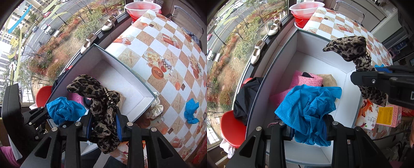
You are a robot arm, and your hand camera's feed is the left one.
Of the two, the crumpled blue cloth at (64, 109) and the leopard-print scarf at (98, 103), which one is farther back?
a: the leopard-print scarf
b: the crumpled blue cloth

b

As seen in the photo, which lies farther from the camera: the white polka-dot cloth at (155, 109) or the checkered patterned cover at (161, 42)?
a: the checkered patterned cover
b: the white polka-dot cloth

a

Of the spot at (105, 103) and the spot at (121, 91), which lies nearer to the camera?
a: the spot at (121, 91)
b: the spot at (105, 103)

b

distance camera the spot at (147, 134)
a: 10.5 centimetres
b: 6.1 centimetres

b

What distance separates the spot at (109, 64) from the spot at (121, 91)?
a: 7.2 centimetres
b: 5.1 centimetres
c: 3.6 centimetres
d: 10.3 centimetres

d

Is the spot at (109, 64) less than 10 centimetres away from where the picture was taken?
a: No
b: Yes

a

